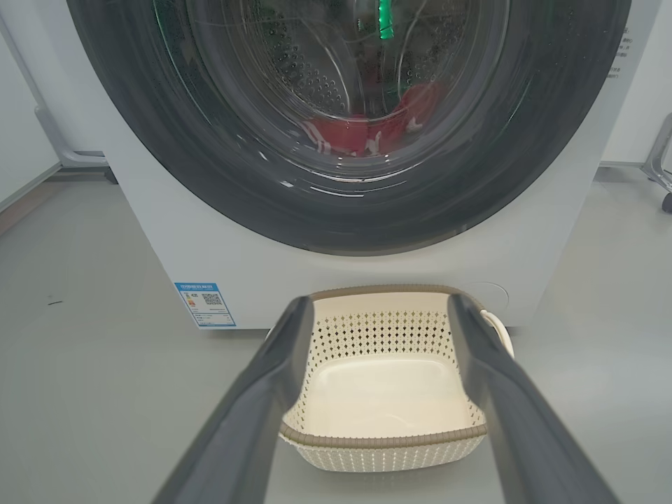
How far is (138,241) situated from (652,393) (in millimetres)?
985

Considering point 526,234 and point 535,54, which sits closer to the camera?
point 535,54

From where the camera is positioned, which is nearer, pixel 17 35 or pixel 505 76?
pixel 505 76

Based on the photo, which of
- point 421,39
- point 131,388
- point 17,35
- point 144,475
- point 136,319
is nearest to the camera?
point 421,39

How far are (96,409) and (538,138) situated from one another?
64.3 cm

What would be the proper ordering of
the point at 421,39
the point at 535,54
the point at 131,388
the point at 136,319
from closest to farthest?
the point at 535,54
the point at 421,39
the point at 131,388
the point at 136,319

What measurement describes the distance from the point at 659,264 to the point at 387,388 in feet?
2.200

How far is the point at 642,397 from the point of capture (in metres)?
0.445

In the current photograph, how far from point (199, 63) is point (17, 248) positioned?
0.685 m

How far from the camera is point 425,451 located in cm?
35.0

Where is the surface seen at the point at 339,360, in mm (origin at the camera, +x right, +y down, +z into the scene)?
(7, 170, 533)

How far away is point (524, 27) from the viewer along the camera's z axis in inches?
11.33

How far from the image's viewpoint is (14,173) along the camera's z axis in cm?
90.2

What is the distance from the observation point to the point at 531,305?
0.520 m

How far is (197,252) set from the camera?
0.516 metres

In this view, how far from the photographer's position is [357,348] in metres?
0.543

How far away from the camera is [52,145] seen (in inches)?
39.44

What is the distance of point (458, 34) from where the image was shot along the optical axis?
0.333 m

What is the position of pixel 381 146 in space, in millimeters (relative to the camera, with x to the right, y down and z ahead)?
(55, -125, 405)

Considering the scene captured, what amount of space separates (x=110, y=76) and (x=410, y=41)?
0.955 feet

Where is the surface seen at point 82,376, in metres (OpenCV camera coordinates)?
(-0.373, 0.184, 0.529)

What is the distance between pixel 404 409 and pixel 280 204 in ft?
1.060
